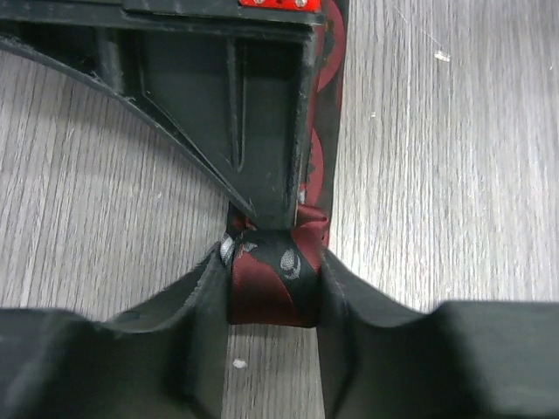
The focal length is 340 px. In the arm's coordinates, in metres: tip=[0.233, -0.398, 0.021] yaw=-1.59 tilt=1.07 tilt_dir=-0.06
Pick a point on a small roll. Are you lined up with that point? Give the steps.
Small roll: pixel (272, 281)
Spot straight below the gripper: (272, 253)
Gap right in the image ≈ -0.002 m
Gap up in the image ≈ -0.012 m
Image right, in the arm's axes = (cos(yaw), sin(yaw)) = (cos(-1.59), sin(-1.59)) = (-0.019, -1.000)
Image up, in the arm's axes = (-sin(yaw), cos(yaw)) = (1.000, -0.019)
Move = gap right × image right + gap up × image up = -0.002 × (-0.019, -1.000) + (-0.012) × (1.000, -0.019) = (-0.012, 0.002) m
New position = tip + move = (0.233, -0.398) + (-0.012, 0.002) = (0.221, -0.396) m
Length of the move = √((-0.012)² + 0.002²) = 0.012 m
Lined up (within 0.02 m)? 0.012 < 0.02, so yes
